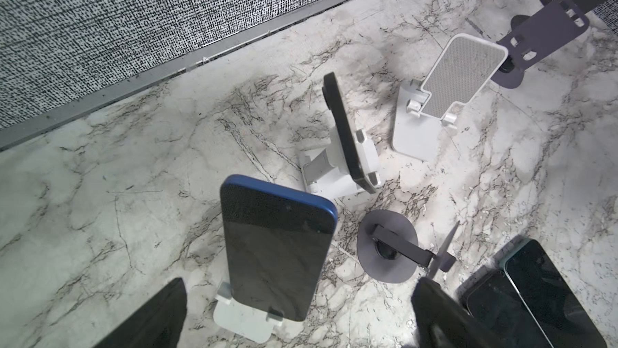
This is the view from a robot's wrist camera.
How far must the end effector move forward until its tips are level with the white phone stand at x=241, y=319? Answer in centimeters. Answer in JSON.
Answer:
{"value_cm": 9.0}
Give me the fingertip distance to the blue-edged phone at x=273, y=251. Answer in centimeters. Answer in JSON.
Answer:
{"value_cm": 6.4}
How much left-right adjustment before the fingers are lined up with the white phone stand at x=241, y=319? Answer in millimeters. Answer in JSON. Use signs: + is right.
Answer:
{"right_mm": -60}
